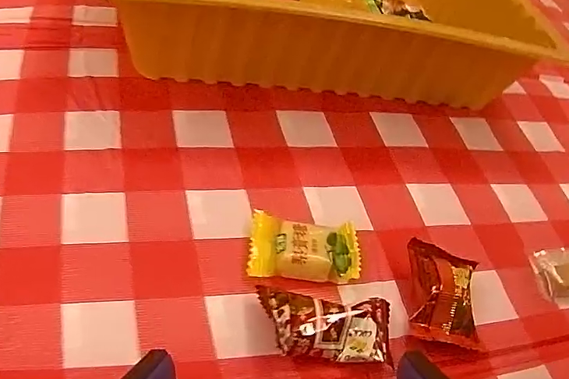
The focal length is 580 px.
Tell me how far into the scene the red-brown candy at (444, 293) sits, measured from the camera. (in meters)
0.224

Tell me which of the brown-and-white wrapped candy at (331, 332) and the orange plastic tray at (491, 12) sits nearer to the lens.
brown-and-white wrapped candy

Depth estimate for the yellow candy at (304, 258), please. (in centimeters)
23.0

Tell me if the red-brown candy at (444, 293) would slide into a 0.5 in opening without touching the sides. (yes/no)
no

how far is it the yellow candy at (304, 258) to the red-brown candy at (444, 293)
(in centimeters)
5.8

